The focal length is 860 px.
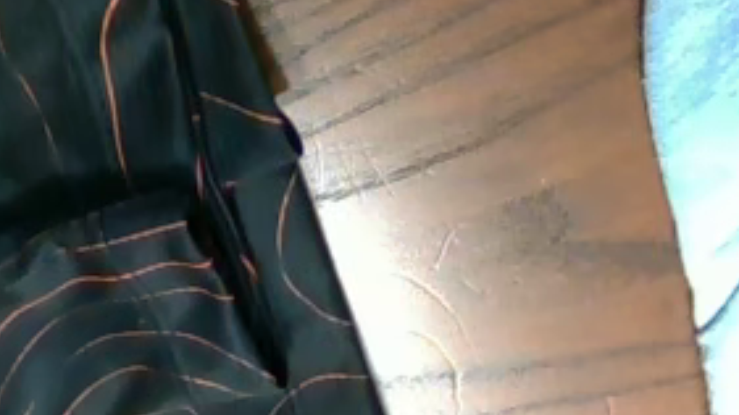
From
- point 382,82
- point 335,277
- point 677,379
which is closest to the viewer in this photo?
point 382,82

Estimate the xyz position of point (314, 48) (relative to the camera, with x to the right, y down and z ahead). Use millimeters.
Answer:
(-11, -30, 161)

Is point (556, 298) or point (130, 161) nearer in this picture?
point (130, 161)

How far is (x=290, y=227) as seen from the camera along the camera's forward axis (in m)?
0.177

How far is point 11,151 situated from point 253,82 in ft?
0.162

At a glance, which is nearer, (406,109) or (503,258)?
(406,109)

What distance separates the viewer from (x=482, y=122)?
177 mm

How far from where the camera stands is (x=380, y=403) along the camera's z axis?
21.4 cm

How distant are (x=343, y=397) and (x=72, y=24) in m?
0.108

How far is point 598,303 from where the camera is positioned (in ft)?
0.686

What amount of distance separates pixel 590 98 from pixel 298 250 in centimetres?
6.4

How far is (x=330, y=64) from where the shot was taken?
0.537 ft

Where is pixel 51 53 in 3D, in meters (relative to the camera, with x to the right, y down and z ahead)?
(-0.057, -0.028, 0.146)

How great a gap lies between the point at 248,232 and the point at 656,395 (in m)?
0.116

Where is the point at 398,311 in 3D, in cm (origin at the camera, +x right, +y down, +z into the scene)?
(0.6, 2.4, 19.9)

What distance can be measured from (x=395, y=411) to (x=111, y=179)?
9.7 centimetres

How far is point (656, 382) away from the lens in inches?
8.92

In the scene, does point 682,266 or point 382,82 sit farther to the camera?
point 682,266

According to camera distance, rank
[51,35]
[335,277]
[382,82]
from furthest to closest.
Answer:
[335,277]
[382,82]
[51,35]

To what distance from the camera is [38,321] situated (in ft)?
0.555

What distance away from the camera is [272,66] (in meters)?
0.162

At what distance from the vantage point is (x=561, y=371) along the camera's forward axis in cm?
21.9

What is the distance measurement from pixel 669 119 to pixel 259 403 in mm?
105
